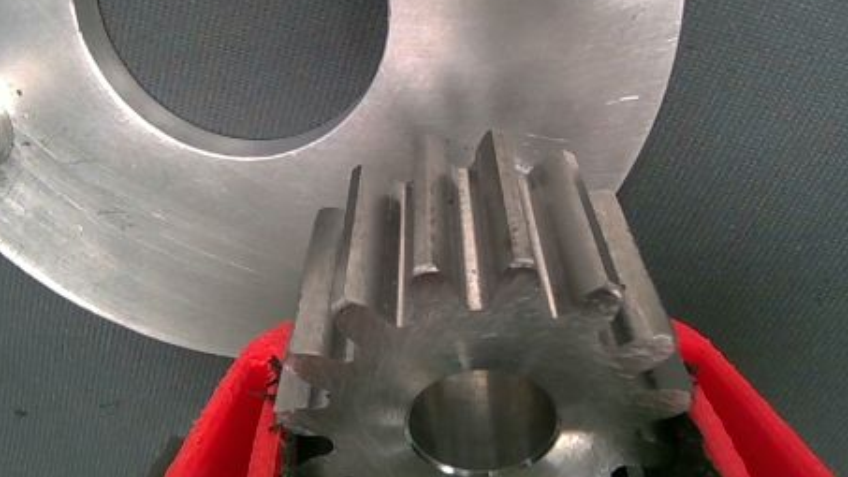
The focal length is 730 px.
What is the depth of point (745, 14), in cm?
10.8
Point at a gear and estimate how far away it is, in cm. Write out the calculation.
Position in the image: (483, 363)
Edge pixels: (300, 299), (688, 382)
Apparent size = √((688 - 300)² + (382 - 299)²) = 397 px
Real size ≈ 4.1 cm
Distance from the camera = focal length × real size / apparent size = 730 × 4.1 / 397 = 7.5 cm
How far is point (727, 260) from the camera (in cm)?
12.7
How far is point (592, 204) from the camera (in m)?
0.09
